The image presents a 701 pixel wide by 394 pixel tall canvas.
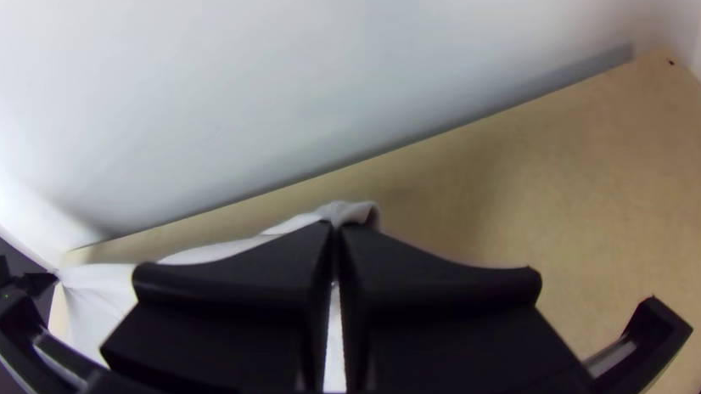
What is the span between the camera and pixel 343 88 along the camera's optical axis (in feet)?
0.669

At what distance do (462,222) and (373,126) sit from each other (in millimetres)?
111

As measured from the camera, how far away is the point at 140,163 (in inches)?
9.79

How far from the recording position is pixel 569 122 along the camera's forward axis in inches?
6.23

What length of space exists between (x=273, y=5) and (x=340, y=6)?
4.2 centimetres

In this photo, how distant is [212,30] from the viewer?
0.500ft

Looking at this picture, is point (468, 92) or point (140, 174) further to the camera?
point (140, 174)

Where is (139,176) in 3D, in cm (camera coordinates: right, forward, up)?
(-23.5, 26.5, 1.4)

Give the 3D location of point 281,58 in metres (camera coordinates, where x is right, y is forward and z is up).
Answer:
(-0.047, 0.177, 0.093)

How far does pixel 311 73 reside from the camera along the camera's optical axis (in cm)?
19.0

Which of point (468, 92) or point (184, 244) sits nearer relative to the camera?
point (468, 92)

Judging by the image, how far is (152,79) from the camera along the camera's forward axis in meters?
0.173

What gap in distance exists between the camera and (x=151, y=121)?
0.677 ft

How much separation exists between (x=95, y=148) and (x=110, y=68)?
120 mm

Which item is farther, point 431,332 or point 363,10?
point 363,10

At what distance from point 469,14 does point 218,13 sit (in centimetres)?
16.8

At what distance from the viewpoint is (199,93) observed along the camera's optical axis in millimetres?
192

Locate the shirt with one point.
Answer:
(218, 250)
